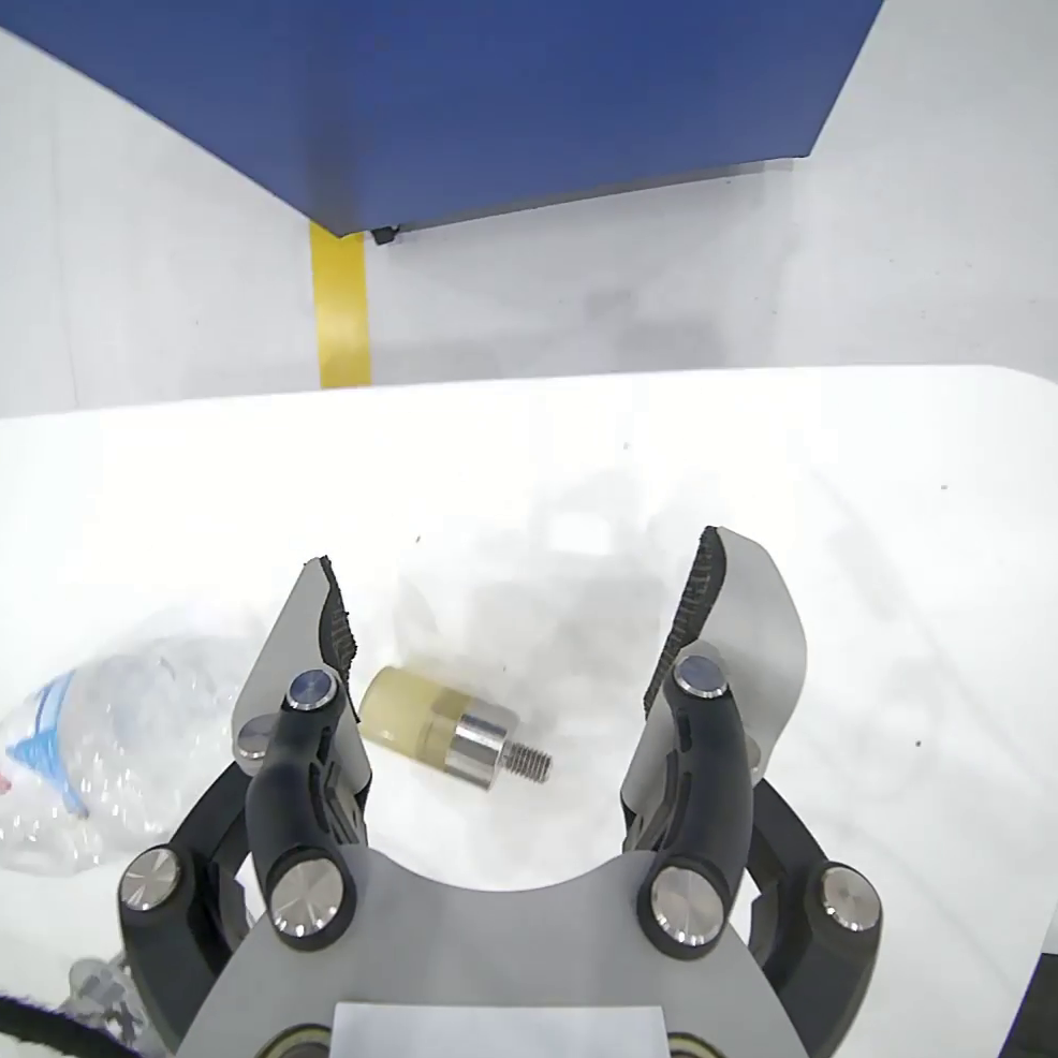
Can you estimate how wide the threaded cylinder actually is? I need it in m. Just the number.
0.023
Between the threaded cylinder at pixel [445, 731] and the table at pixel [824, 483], what's the distance? I need it in m. Just the number.
0.124
Okay, and how long is the threaded cylinder? I need it in m. Just the number.
0.062
